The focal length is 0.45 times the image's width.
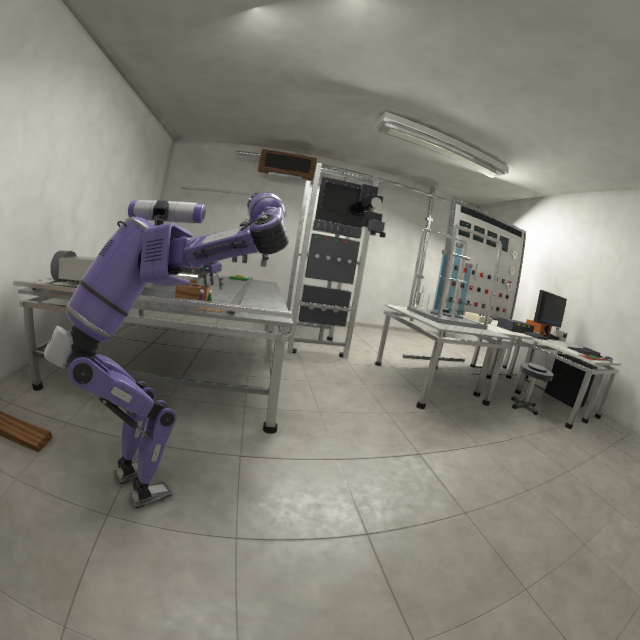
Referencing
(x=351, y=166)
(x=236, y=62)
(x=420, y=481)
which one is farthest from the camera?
(x=351, y=166)

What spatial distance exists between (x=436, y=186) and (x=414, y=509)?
235.06 inches

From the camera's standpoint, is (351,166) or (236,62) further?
(351,166)

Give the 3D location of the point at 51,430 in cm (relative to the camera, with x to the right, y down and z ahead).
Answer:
(-166.5, 68.5, 114.0)

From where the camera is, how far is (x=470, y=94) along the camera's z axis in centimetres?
205.1

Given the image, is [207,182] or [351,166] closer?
[207,182]

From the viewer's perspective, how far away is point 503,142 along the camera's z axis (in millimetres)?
2750

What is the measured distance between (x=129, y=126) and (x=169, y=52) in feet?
4.567

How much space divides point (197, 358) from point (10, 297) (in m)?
2.026

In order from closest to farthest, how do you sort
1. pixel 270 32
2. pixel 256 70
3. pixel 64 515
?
pixel 64 515 < pixel 270 32 < pixel 256 70

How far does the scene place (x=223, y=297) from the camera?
2.150 m

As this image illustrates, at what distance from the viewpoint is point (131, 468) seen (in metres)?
1.083

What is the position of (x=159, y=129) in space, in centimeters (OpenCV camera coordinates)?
(-273.0, -324.0, 362.4)

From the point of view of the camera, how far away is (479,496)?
1334 millimetres

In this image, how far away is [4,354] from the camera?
135.2 cm

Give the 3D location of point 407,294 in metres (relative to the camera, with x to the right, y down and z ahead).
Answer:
(1.866, -0.544, 5.949)

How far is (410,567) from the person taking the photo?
2.882 ft

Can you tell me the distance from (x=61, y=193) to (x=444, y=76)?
393.5cm

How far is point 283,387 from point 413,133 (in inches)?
135.34

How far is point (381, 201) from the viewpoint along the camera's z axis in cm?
283.4

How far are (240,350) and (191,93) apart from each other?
3.491 metres

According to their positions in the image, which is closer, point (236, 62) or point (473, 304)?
point (236, 62)

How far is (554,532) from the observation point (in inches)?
36.44
